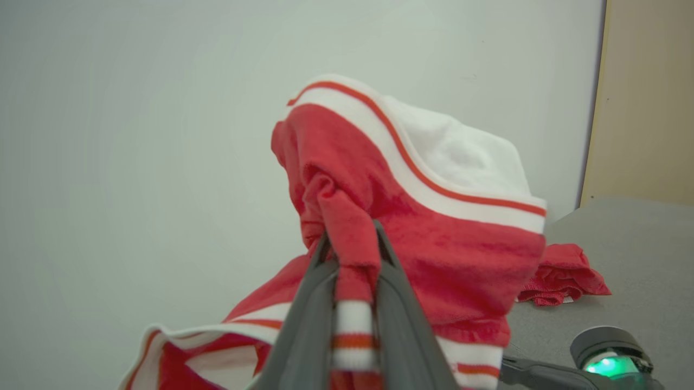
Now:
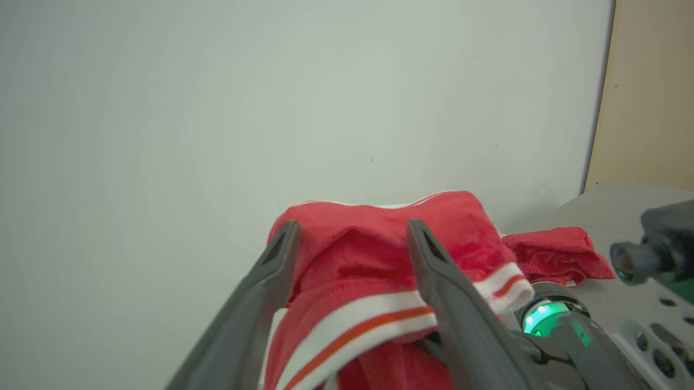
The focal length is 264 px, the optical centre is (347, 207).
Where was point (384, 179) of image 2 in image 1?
hidden
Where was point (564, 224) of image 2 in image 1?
[560, 238]
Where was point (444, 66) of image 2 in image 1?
[440, 85]
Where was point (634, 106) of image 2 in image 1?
[626, 121]
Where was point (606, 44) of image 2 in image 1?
[597, 60]
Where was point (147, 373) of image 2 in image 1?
out of view
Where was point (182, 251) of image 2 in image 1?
[183, 268]
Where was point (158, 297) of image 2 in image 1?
[158, 315]
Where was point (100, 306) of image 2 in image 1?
[100, 325]
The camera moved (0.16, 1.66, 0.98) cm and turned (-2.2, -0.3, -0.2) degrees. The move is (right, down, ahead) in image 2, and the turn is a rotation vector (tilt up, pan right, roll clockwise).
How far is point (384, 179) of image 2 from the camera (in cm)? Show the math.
Same point in image 1: hidden, so can't triangulate
Depth by eye ~ 76.5 cm
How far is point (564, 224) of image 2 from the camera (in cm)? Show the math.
Same point in image 1: (560, 238)
Lens distortion: small
Without the rotation = (560, 238) rotated by (2.2, 0.3, 0.2) degrees = (561, 229)
Shift in y = 229 - 224 = 5 px, too small to triangulate
Depth by eye ~ 75.3 cm
